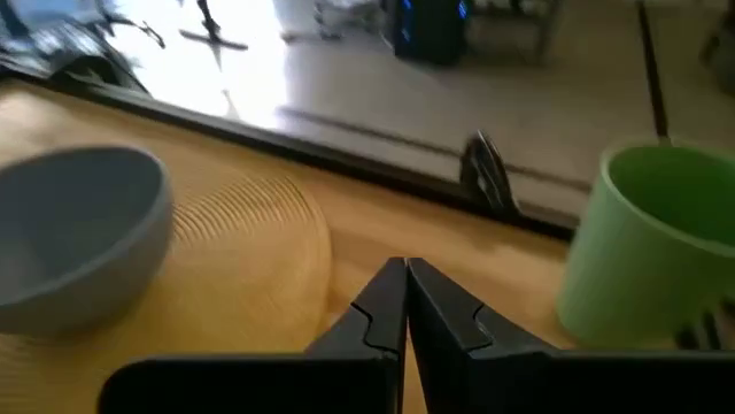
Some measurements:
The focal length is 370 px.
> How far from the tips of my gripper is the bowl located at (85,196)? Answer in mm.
313
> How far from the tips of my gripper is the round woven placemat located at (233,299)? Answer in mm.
204
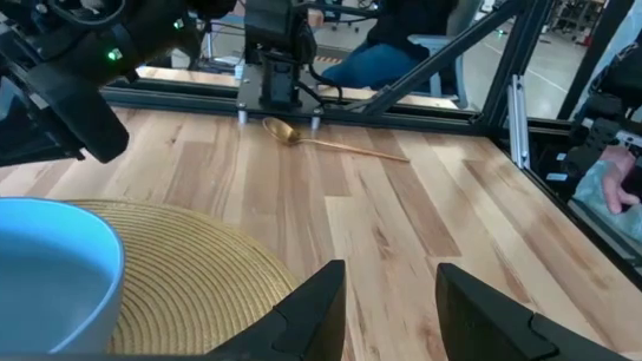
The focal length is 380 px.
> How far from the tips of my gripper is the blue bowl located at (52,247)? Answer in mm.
268
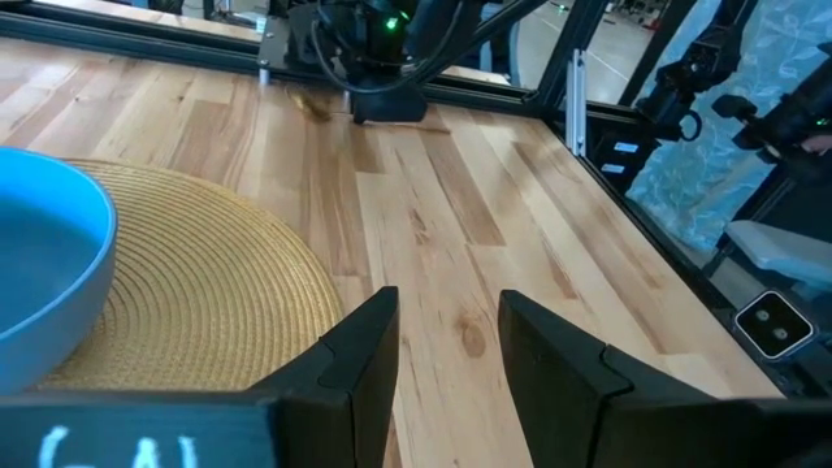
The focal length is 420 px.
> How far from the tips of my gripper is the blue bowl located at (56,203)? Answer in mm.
253
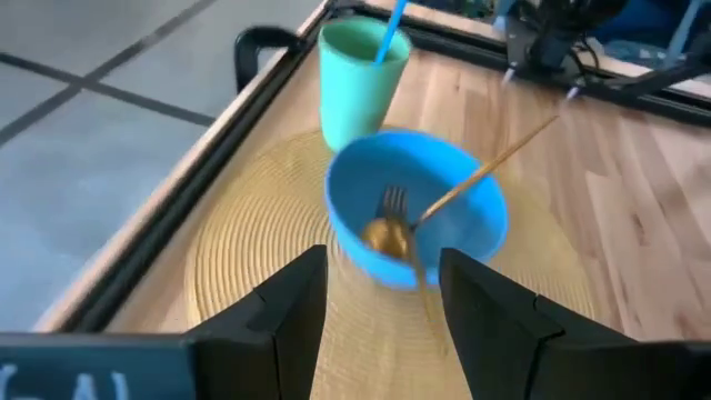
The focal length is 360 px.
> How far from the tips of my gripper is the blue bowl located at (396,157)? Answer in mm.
251
